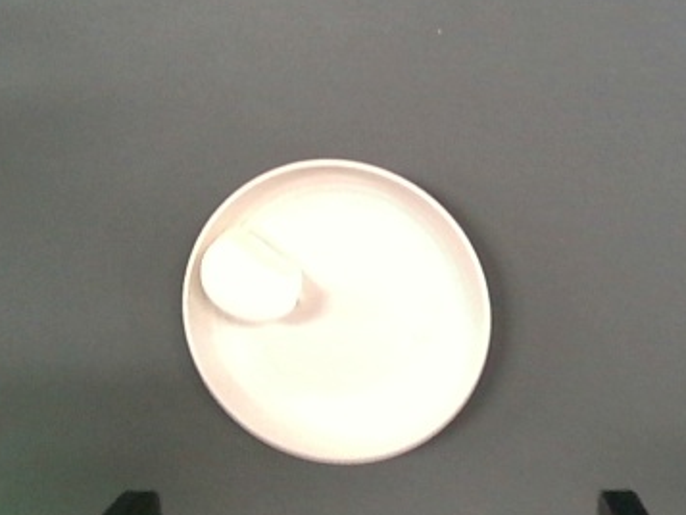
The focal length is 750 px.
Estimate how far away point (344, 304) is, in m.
0.49
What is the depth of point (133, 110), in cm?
48.0
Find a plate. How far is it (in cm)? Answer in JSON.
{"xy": [360, 375], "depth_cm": 49.3}
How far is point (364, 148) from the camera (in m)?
0.47
